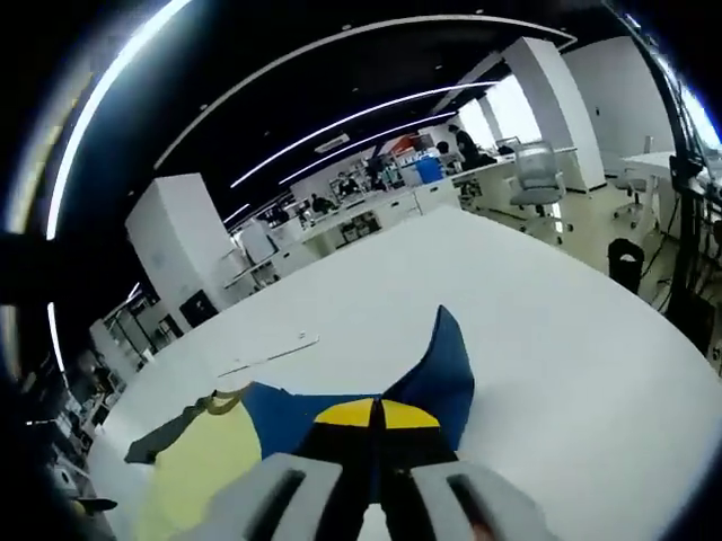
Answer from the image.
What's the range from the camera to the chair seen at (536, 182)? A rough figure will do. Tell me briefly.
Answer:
Depth: 1.7 meters.
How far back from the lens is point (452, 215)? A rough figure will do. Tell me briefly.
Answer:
Point (452, 215) sits about 0.8 meters away.
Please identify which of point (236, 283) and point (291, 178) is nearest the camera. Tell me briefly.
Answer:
Point (236, 283) is closest.
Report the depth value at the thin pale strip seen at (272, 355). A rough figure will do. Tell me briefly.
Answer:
About 0.4 meters from the camera.
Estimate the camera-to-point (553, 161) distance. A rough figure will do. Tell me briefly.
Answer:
It's about 1.5 meters away.
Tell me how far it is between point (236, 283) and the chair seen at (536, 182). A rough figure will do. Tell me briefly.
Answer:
~3.5 meters
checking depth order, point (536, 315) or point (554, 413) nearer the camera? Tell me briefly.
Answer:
The nearer one is point (554, 413).
